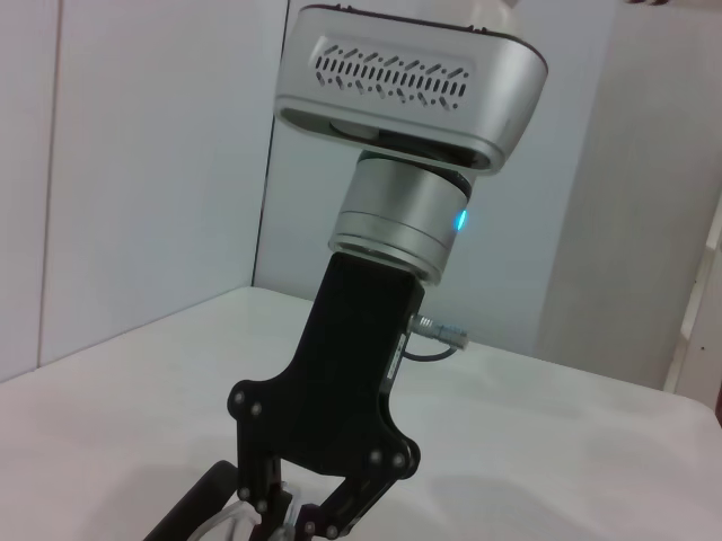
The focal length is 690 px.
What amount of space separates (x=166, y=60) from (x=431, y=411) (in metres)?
0.408

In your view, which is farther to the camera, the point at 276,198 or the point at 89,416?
the point at 276,198

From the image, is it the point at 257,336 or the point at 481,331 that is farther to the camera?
the point at 481,331

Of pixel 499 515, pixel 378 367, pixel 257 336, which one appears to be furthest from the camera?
pixel 257 336

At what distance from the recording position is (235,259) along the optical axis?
2.867ft

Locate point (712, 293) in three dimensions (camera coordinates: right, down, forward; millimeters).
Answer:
(863, 48, 1670)

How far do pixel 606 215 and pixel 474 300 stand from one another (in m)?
0.885

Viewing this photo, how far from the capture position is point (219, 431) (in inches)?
21.32

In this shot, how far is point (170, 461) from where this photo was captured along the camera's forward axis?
0.488 m

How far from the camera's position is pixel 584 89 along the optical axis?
0.813 metres

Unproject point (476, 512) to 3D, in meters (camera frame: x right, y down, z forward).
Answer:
(0.087, 0.170, 0.491)

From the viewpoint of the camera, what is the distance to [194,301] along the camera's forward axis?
2.632 feet

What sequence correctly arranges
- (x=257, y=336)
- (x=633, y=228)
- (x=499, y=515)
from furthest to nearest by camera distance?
(x=633, y=228), (x=257, y=336), (x=499, y=515)

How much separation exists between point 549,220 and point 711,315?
104.5 centimetres

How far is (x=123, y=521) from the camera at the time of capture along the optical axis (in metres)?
0.415

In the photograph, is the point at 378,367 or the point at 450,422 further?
the point at 450,422

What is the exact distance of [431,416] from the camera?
0.634 metres

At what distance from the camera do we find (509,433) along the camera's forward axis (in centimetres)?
62.7

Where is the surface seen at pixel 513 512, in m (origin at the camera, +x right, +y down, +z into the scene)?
(0.115, 0.172, 0.499)

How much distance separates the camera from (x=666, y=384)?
175.5 centimetres

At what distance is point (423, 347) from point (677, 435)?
278mm

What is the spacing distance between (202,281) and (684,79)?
1.273m

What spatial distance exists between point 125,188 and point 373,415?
426mm
